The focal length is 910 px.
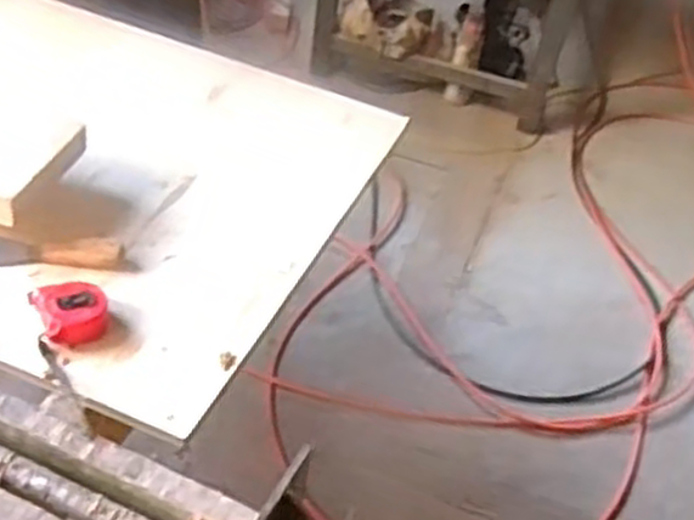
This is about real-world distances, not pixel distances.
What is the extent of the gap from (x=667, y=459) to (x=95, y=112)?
1.25m

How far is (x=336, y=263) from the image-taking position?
6.719 feet

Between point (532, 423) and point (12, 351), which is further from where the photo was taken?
point (532, 423)

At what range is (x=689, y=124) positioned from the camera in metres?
2.59

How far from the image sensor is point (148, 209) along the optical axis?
0.99 metres

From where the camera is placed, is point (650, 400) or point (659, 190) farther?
point (659, 190)

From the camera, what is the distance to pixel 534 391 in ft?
6.09

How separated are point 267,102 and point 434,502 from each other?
81.3 centimetres

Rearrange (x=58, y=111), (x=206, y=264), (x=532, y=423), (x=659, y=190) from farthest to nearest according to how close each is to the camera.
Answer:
(x=659, y=190) > (x=532, y=423) > (x=58, y=111) > (x=206, y=264)

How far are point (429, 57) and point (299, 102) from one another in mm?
1382

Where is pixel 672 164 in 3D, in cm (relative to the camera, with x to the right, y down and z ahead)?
(86.4, -25.3, 240.7)

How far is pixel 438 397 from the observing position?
5.993 feet

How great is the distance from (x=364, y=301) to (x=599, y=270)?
0.57m

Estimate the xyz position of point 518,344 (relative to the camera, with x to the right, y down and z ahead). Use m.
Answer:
(0.368, 0.181, 1.950)

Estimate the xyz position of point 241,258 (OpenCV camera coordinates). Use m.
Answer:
(-0.112, -0.002, 0.961)

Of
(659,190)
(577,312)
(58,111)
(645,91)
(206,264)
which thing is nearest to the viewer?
(206,264)

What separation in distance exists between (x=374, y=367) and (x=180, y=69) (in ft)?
2.79

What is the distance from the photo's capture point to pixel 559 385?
1.86m

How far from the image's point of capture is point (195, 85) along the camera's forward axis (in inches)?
47.00

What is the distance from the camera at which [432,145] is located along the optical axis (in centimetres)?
244.3

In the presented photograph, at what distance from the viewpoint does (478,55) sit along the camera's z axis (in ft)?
8.28

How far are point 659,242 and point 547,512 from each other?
2.743 ft
